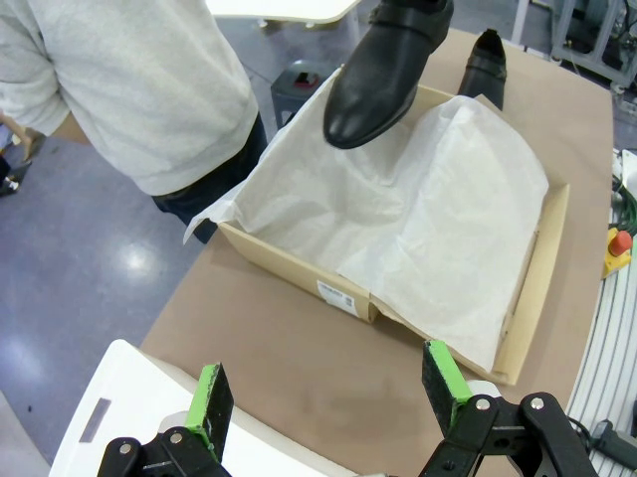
### Need depth of the surface at (x=323, y=55) from the camera.
(1) 909 millimeters (2) 1998 millimeters (3) 1348 millimeters
(2) 1998 millimeters

### Estimate the distance from the camera to the surface at (x=349, y=459).
(1) 400 millimeters (2) 238 millimeters
(1) 400 millimeters

### How far is the surface at (x=451, y=264) from where the picture was taken?
(1) 654 millimeters (2) 396 millimeters
(2) 396 millimeters

### Farther one, the surface at (x=353, y=298) or the surface at (x=533, y=244)?
(1) the surface at (x=353, y=298) (2) the surface at (x=533, y=244)
(2) the surface at (x=533, y=244)

### Depth reading at the surface at (x=23, y=175)?
(1) 493 millimeters (2) 2086 millimeters (3) 1014 millimeters
(2) 2086 millimeters

### Camera-to-surface at (x=62, y=208) range?
(1) 1088 millimeters (2) 378 millimeters (3) 1846 millimeters (4) 641 millimeters
(3) 1846 millimeters

